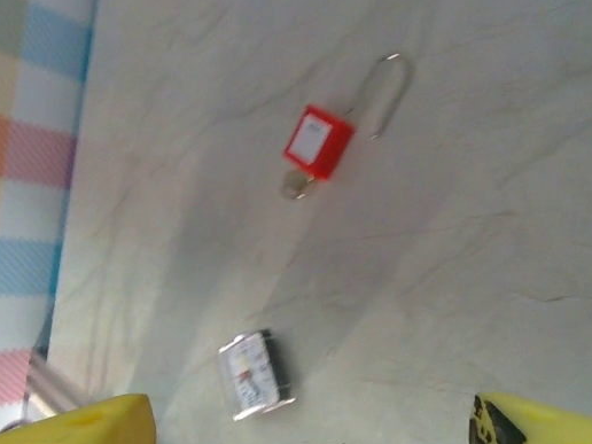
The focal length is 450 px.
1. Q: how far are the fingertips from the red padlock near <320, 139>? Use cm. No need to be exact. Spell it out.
twenty-six centimetres
